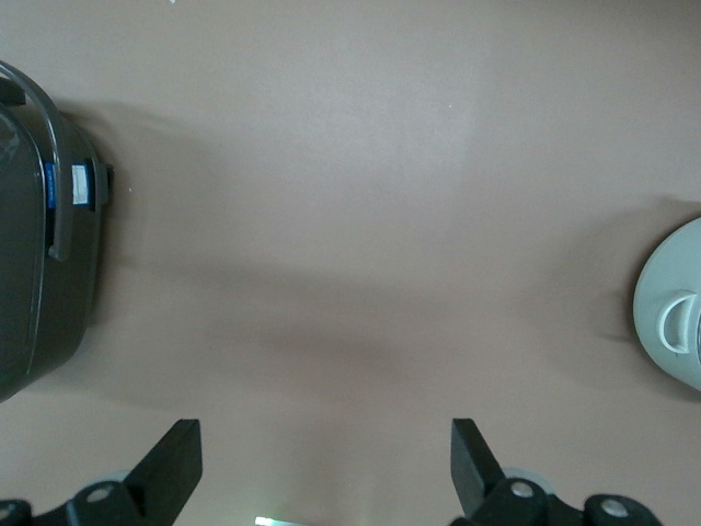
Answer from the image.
Prompt: The lid at [23, 210] — how far ahead of the fingertips along the approach axis?
Response: Ignoring sideways offset, the lid at [23, 210] is ahead of the fingertips along the approach axis by 26.1 centimetres.

Prompt: How far laterally do the gripper fingers have to travel to be aligned with the lid at [23, 210]?
Response: For the fingers to line up with the lid at [23, 210], the hand should shift 31.7 centimetres left.

Prompt: vertical distance from gripper axis to the lid at [23, 210] (gripper frame)?
Response: In the wrist view, the vertical jog that puts the tool tip in line with the lid at [23, 210] is 9.6 centimetres up.

